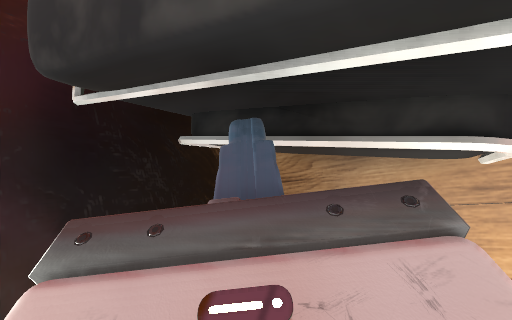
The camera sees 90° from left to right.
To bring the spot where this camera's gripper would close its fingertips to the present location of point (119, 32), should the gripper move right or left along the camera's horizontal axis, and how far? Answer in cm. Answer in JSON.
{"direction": "left", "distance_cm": 6.1}

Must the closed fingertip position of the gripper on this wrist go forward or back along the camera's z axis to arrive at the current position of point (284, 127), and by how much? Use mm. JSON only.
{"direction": "forward", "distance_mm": 56}

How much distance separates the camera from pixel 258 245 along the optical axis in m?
0.06

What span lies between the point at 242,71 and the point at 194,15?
0.04 meters

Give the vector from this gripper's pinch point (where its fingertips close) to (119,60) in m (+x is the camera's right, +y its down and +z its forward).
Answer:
(-0.066, -0.035, -0.028)

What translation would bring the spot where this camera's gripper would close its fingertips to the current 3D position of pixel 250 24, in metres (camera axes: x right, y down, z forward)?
(0.003, -0.030, -0.073)

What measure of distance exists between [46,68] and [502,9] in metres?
0.24

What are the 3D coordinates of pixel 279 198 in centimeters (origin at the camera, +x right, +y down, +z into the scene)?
(0.7, 1.2, 7.7)

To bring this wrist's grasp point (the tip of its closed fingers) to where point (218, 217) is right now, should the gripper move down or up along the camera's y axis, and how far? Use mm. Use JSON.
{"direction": "down", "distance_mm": 34}

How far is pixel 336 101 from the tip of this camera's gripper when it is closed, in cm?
7.6

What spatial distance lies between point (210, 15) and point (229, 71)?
4.2 cm

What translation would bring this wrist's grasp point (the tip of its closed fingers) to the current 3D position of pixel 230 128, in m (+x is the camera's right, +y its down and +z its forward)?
(-0.010, -0.001, -0.014)

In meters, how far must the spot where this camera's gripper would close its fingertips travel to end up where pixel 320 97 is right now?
0.06

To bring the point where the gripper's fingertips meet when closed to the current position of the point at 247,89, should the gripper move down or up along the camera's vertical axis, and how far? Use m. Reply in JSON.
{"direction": "up", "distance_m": 0.030}

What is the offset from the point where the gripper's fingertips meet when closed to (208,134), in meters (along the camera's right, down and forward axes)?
(-0.044, -0.009, 0.104)

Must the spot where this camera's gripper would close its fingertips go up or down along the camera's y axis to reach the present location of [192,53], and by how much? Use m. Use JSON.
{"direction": "up", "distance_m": 0.031}

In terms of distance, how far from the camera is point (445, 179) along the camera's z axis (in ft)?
1.19

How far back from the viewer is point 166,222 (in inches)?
2.93

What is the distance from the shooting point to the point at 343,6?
0.07 metres

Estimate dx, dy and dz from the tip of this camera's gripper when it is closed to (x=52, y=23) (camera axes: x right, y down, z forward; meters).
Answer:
(-0.124, -0.069, 0.000)
